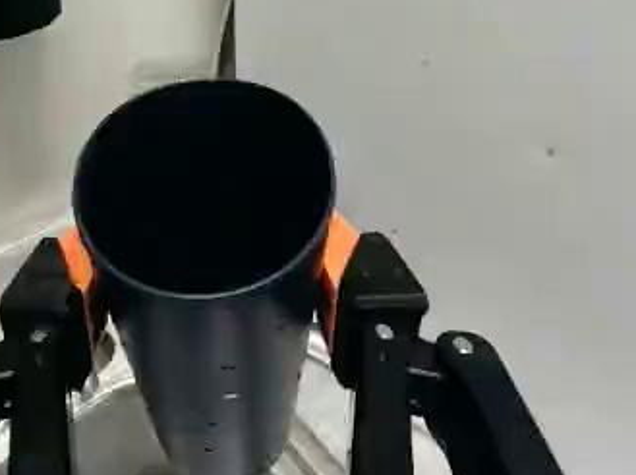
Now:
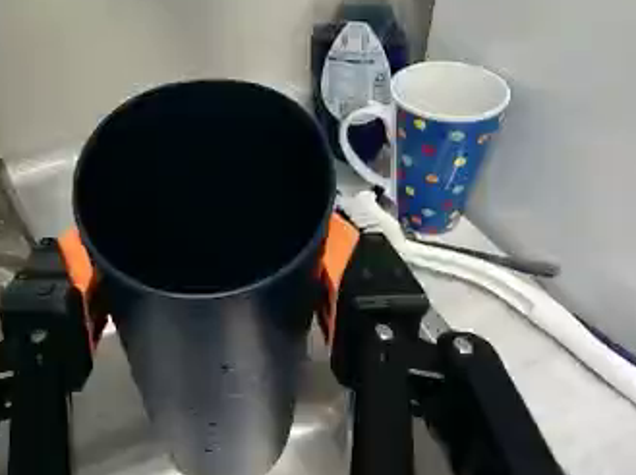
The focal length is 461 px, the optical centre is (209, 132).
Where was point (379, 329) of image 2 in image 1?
on the gripper
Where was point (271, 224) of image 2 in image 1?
moved
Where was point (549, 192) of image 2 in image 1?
hidden
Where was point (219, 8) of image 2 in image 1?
[41, 125]
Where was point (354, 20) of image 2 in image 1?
hidden
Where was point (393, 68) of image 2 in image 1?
hidden
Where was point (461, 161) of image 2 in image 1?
hidden
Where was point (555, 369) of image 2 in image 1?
hidden
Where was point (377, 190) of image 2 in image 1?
hidden
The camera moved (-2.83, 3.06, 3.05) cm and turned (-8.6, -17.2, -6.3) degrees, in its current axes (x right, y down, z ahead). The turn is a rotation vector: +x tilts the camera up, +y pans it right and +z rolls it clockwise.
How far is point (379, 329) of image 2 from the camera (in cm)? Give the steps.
Match in image 1: it moves with the camera, so can't triangulate
Depth by eye ≈ 12.0 cm
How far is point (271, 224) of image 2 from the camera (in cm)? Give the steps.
Match in image 1: it moved, so can't triangulate
Depth by eye ≈ 15.1 cm
